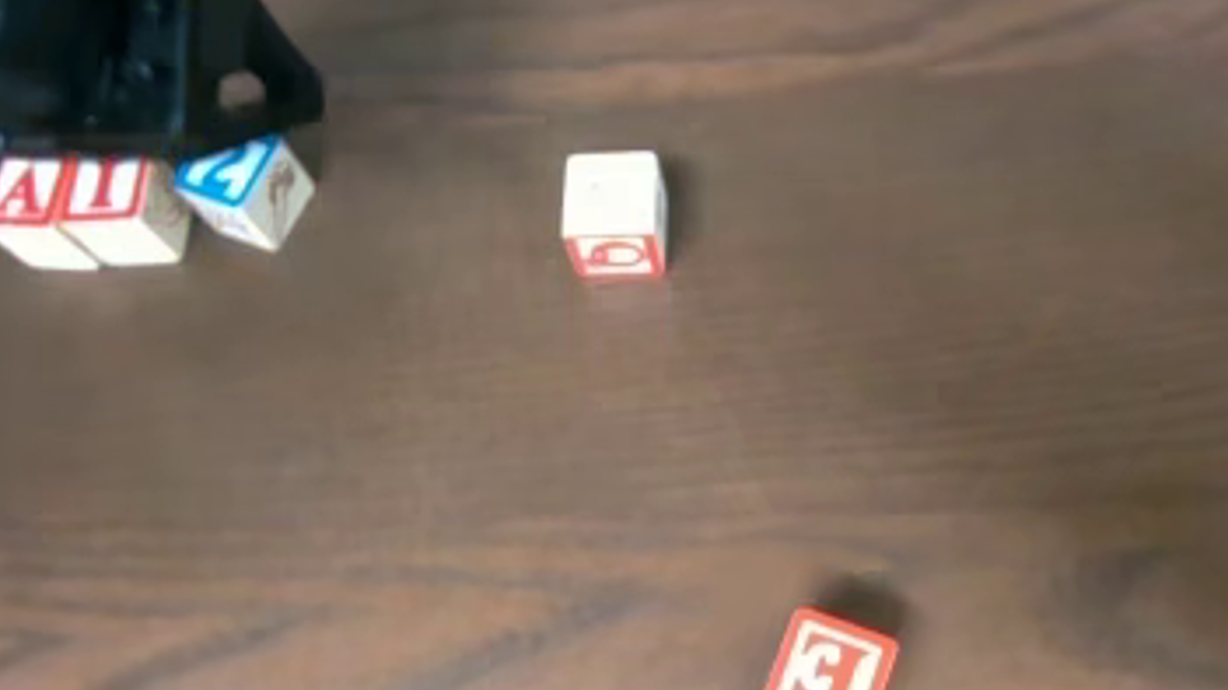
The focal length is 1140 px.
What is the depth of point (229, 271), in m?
0.409
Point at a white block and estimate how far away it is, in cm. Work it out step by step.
Pixel: (243, 187)
Edges: (212, 226), (289, 150)
Span in the image = sqrt((289 - 212)**2 + (226 - 150)**2) = 108 px
Actual span ~ 3.8 cm
Depth = focal length * actual span / span in the image = 1140 * 3.8 / 108 = 40.1 cm
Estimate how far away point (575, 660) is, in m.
0.351
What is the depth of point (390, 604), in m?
0.362
